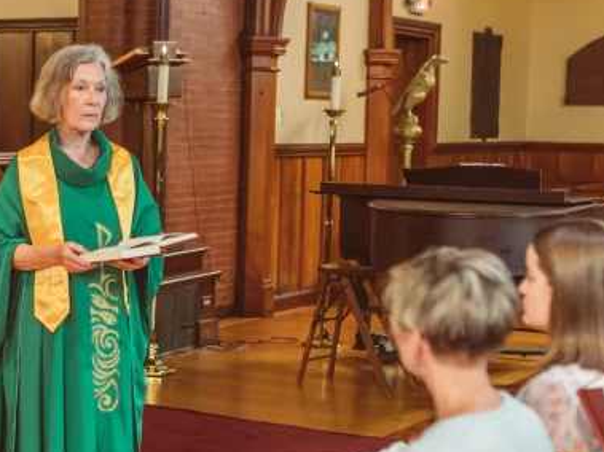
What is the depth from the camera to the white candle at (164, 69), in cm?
777.7
